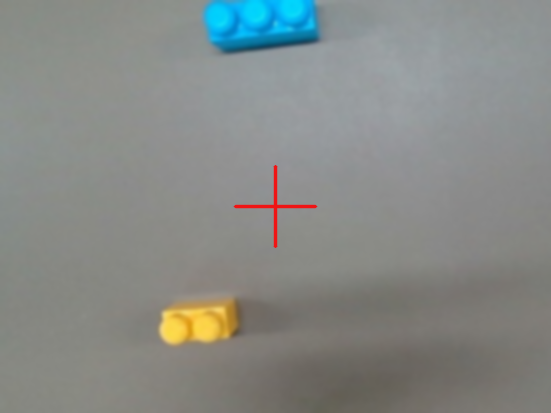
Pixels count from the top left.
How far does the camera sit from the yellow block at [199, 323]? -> 0.525 m
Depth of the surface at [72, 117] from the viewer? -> 0.585 m
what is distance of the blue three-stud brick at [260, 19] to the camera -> 0.498 m
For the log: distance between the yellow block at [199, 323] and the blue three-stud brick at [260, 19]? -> 0.275 m
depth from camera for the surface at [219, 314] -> 0.534 m
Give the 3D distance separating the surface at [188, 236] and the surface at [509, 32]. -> 0.363 m
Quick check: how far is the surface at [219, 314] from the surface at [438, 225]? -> 0.227 m
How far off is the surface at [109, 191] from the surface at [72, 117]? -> 0.080 m
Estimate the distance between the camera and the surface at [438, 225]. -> 0.533 m
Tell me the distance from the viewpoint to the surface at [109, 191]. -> 0.585 m
